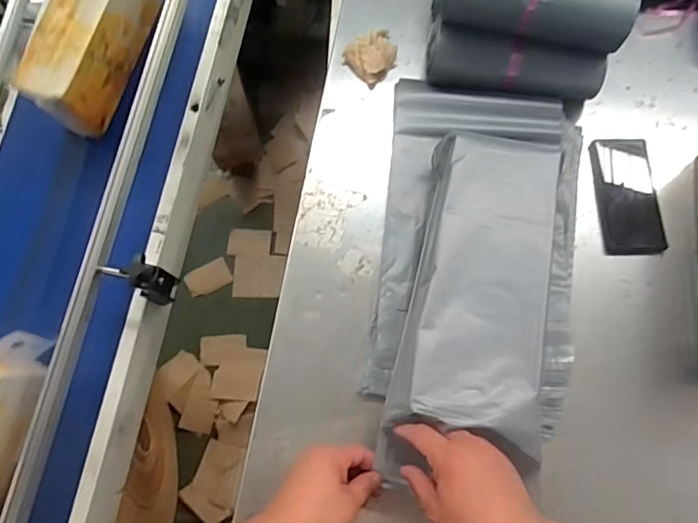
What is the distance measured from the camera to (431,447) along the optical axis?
0.500 metres

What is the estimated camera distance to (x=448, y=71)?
0.751 m

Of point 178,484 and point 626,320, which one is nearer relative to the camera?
point 626,320

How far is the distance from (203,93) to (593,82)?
2.081 ft

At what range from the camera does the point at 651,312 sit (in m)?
0.667

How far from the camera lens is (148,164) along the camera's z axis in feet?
2.794

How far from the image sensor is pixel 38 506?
0.731 meters

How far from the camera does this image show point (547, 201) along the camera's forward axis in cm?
61.1

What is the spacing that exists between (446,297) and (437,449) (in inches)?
6.27

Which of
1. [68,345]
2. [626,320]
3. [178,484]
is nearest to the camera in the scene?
[626,320]

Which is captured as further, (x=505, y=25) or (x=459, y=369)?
(x=505, y=25)

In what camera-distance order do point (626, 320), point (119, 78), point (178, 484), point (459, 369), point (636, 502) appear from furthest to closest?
point (178, 484), point (119, 78), point (626, 320), point (636, 502), point (459, 369)

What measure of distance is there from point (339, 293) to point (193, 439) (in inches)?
36.59

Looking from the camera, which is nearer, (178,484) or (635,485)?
(635,485)

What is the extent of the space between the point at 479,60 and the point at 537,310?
37.6 cm

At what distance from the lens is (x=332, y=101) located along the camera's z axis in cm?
77.7

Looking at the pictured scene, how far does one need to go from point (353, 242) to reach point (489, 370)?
0.828 ft

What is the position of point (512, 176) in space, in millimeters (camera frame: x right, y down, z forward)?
(194, -101, 622)

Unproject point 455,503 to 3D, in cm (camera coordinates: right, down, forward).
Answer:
(9.4, 21.3, 46.2)

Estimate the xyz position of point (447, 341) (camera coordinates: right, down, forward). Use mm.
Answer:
(104, 84, 553)

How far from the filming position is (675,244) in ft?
2.293

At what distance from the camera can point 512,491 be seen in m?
0.464

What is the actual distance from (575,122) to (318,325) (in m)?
0.480
